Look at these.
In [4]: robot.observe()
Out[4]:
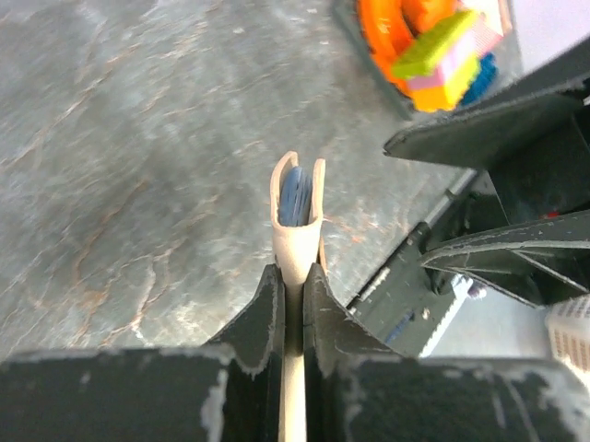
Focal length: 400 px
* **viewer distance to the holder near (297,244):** 11.7 centimetres
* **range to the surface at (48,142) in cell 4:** 18.7 centimetres
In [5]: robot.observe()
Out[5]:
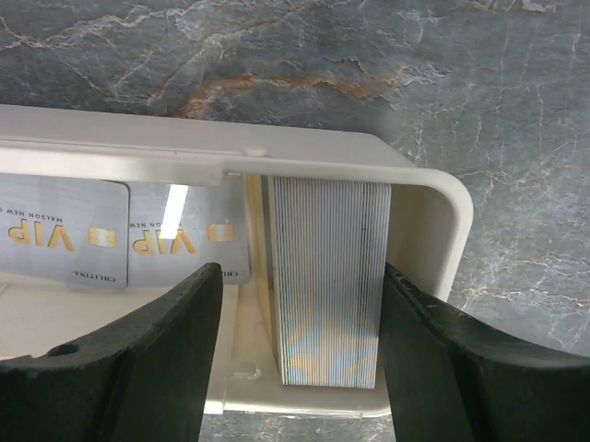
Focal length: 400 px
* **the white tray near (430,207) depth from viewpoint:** 11.6 centimetres
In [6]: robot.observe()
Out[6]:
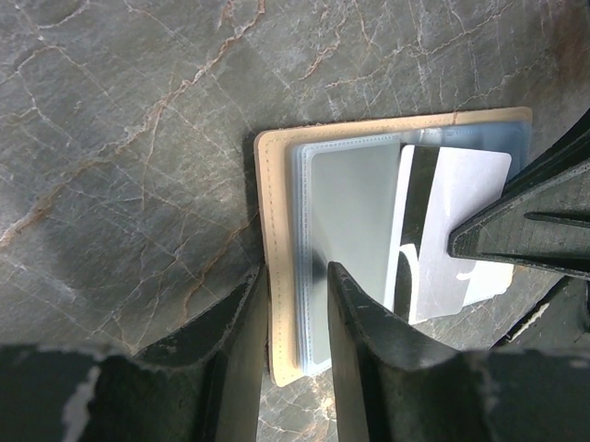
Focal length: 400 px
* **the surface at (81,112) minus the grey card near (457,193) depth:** -6.8 centimetres
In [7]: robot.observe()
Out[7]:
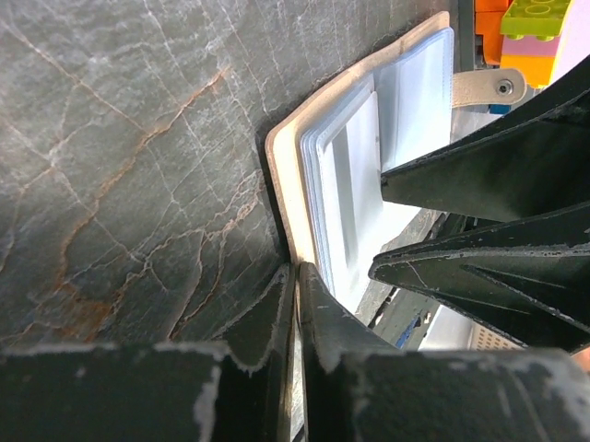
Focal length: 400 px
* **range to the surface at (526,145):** 15.5 centimetres
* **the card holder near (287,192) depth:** 13.0 centimetres
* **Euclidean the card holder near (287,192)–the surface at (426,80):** 11.2 centimetres
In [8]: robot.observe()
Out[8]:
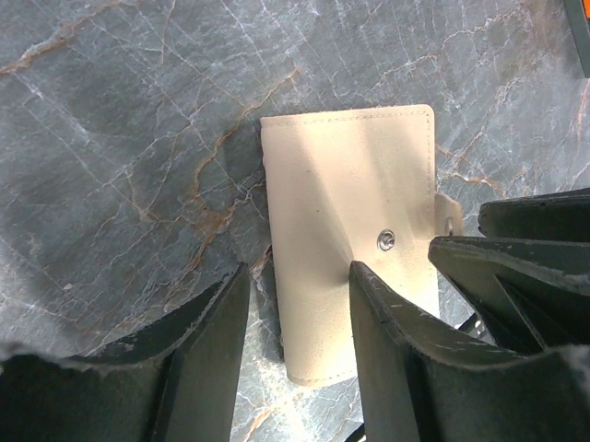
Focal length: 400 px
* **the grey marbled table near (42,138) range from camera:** 11.2 centimetres
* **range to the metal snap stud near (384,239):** 15.9 centimetres
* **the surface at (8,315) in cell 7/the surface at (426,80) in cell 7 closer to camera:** the surface at (8,315) in cell 7
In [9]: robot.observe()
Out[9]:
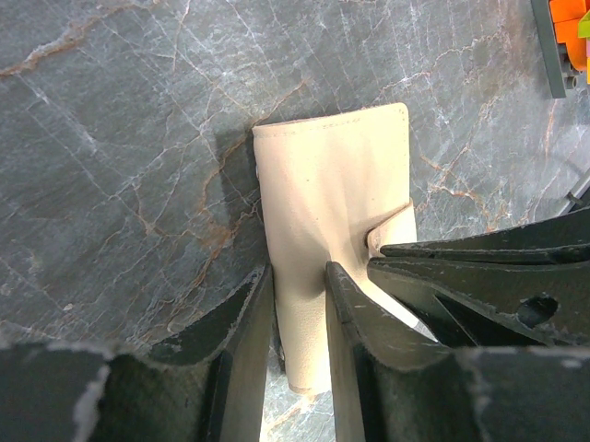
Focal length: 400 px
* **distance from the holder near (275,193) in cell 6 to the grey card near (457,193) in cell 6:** 8.9 centimetres
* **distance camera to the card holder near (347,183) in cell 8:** 14.7 centimetres
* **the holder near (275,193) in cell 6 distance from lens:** 14.1 centimetres
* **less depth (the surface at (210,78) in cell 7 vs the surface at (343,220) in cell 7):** the surface at (210,78) in cell 7
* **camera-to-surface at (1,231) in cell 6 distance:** 10.8 centimetres
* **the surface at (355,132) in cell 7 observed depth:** 14.9 centimetres
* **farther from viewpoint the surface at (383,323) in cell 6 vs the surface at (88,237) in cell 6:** the surface at (88,237) in cell 6
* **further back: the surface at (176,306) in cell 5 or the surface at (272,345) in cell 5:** the surface at (272,345) in cell 5
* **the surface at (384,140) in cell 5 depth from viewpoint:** 16.1 centimetres
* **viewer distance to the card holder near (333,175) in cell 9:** 14.4 centimetres
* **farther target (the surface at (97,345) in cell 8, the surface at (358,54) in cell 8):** the surface at (358,54) in cell 8
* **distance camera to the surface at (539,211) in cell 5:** 17.7 centimetres
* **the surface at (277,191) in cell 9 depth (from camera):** 13.6 centimetres
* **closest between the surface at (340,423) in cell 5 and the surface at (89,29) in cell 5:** the surface at (89,29) in cell 5
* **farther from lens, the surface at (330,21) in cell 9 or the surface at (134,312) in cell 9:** the surface at (330,21) in cell 9
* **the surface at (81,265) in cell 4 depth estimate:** 20.0 centimetres
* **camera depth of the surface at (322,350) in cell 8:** 15.9 centimetres
